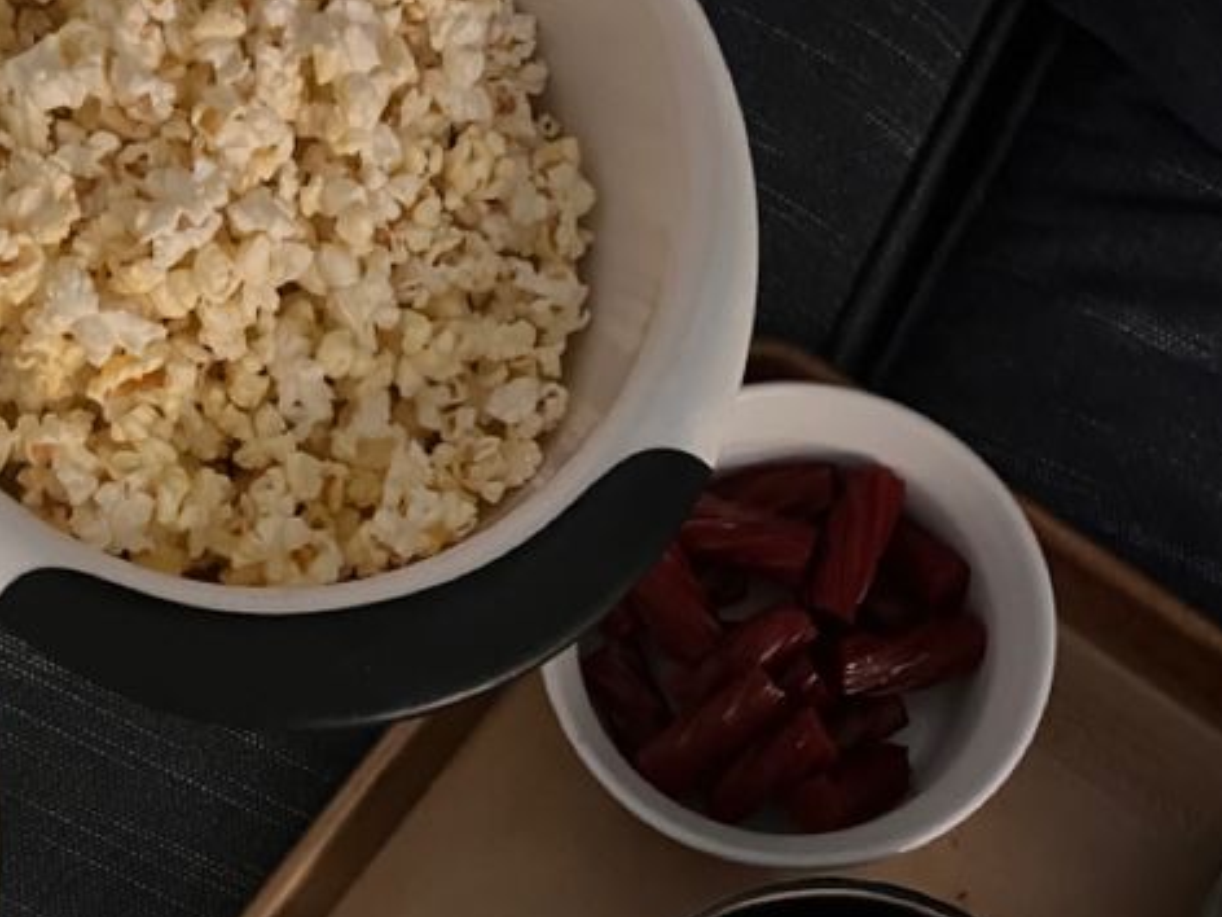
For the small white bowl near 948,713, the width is 11.6 cm.
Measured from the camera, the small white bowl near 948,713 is 84.2 cm away.
